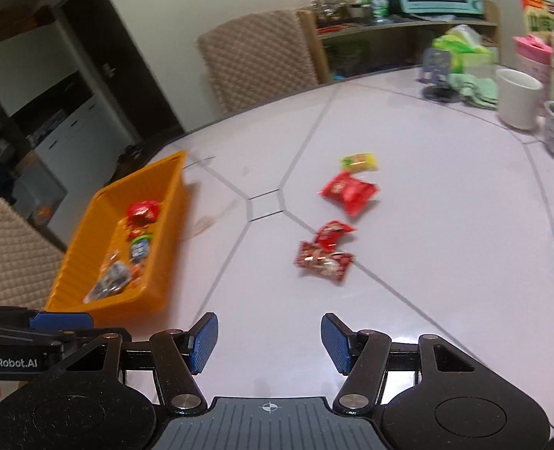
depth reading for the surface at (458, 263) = 9 inches.
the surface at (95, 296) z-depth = 13 inches.
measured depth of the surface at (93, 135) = 92 inches.
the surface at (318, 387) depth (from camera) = 8 inches.
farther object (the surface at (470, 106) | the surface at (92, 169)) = The surface at (92, 169).
